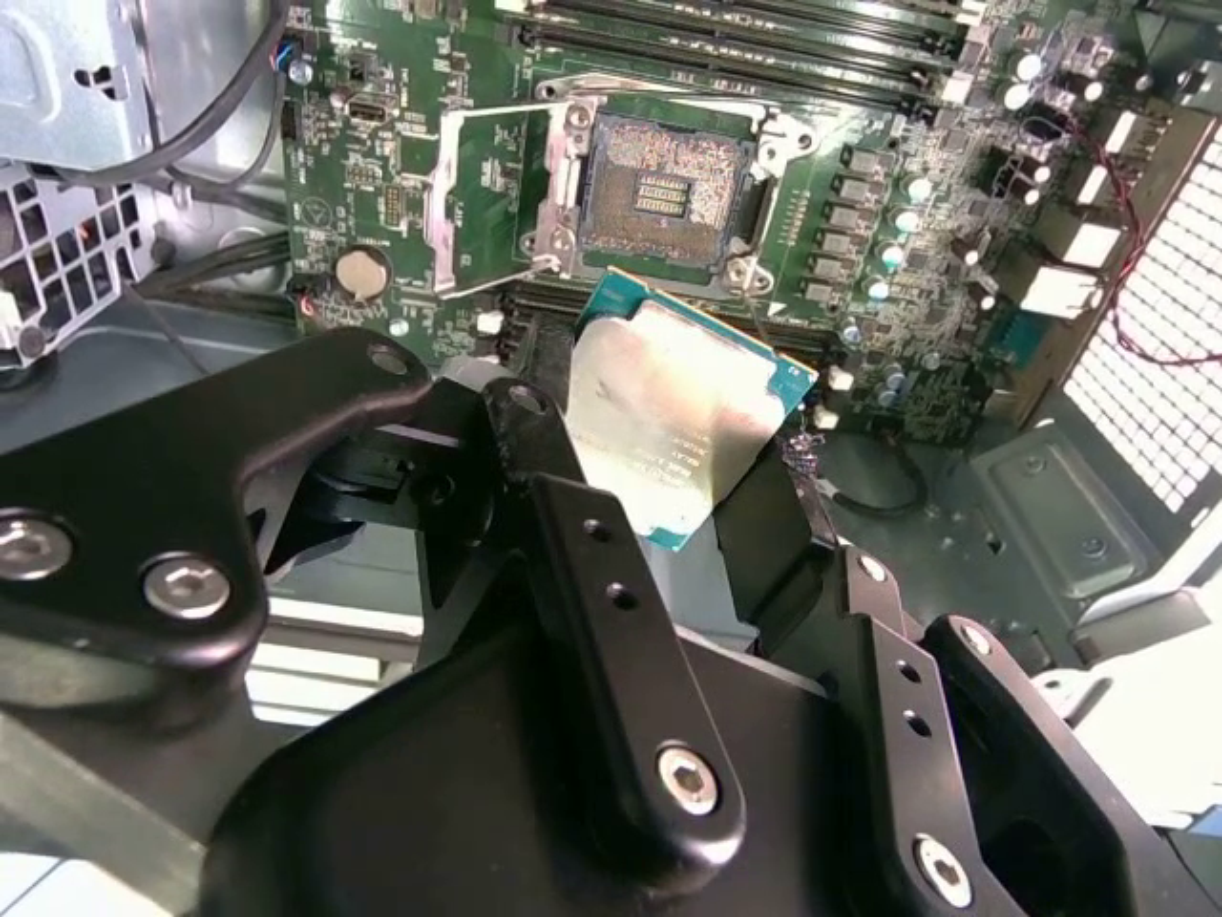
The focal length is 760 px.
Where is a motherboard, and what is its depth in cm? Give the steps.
Pixel: (863, 180)
Edges: (291, 222), (1123, 222)
Span in the image = 1123 - 291 = 832 px
Actual span ≈ 30.9 cm
Distance = focal length × actual span / span in the image = 760 × 30.9 / 832 = 28.2 cm
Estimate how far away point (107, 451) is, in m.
0.071
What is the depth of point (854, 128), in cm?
27.1
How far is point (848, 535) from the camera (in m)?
0.294
